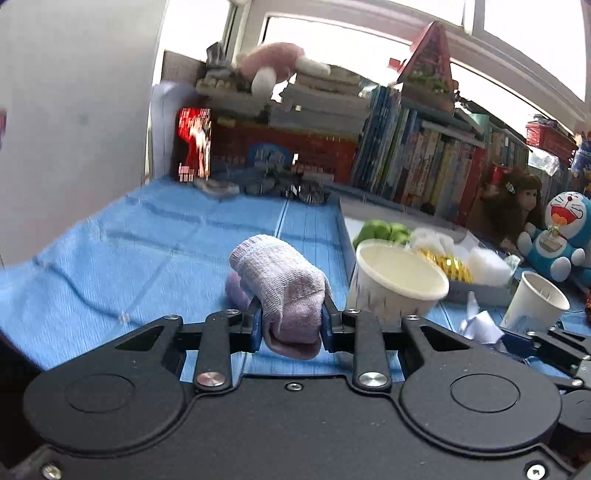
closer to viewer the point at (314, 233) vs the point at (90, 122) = The point at (90, 122).
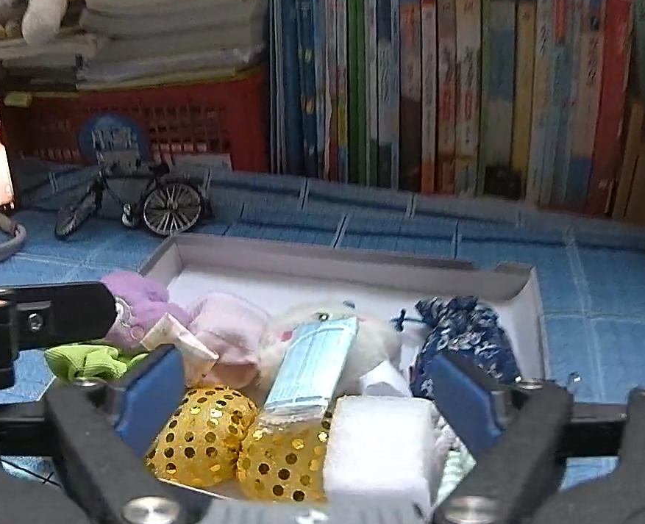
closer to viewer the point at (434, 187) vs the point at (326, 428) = The point at (326, 428).
